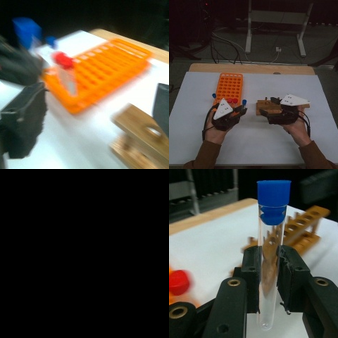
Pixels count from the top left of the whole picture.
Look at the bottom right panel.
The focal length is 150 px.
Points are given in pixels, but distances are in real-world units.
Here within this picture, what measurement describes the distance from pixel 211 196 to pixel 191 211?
609 millimetres

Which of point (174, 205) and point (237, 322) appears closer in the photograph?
point (237, 322)

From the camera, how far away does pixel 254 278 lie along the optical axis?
7.8 centimetres

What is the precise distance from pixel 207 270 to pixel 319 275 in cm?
22.1

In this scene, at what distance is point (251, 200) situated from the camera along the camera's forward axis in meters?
0.656

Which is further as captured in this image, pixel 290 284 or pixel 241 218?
pixel 241 218

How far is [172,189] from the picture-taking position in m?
1.559

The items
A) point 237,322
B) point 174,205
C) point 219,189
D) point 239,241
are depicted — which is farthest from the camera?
point 219,189

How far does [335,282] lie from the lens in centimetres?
28.7

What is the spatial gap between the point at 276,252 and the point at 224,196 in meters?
2.497

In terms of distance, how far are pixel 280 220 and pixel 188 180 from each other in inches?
71.16

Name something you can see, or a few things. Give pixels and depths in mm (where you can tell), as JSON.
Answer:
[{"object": "blue cap", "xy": [273, 193], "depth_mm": 61}, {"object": "clear test tube", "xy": [267, 275]}]

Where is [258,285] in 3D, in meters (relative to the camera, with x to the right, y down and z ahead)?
(0.003, 0.018, 0.084)

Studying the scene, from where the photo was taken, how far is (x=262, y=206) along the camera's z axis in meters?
0.066

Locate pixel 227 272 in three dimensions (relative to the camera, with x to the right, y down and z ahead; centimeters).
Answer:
(-5.1, 3.7, 29.7)

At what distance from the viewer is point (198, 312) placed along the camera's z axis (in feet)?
0.212

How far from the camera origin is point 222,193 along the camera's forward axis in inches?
97.36

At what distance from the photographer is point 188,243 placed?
0.365m
